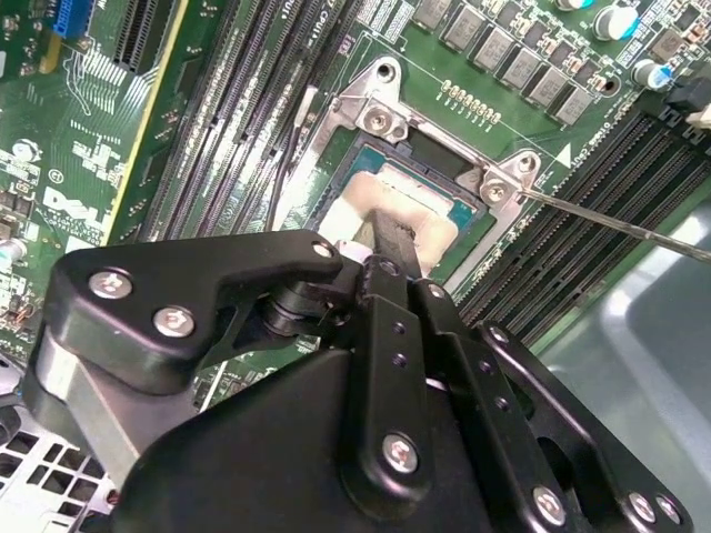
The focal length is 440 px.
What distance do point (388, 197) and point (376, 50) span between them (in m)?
0.045

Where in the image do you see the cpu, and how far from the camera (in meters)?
(373, 202), 0.150 meters

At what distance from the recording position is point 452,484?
0.070 meters

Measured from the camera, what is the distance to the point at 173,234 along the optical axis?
0.163 m

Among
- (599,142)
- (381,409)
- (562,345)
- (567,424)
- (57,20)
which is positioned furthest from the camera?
(562,345)

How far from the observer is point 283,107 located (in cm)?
14.0

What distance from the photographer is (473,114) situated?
14.1cm

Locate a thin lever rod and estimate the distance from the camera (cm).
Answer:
(623, 225), 10.9 cm

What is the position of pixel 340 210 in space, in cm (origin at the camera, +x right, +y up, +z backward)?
(-0.5, 1.8, -15.1)

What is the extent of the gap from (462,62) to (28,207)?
161 millimetres

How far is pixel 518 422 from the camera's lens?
0.083m

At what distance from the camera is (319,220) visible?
15.7 centimetres

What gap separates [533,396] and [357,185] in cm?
8.3

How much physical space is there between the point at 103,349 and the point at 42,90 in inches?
4.76

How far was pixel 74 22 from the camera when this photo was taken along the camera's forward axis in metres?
0.124

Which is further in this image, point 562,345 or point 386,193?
point 562,345

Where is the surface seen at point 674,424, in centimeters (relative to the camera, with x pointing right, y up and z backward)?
(9.8, -4.9, -13.2)

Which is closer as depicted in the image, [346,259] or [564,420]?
[564,420]

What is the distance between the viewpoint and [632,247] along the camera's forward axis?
0.527 feet
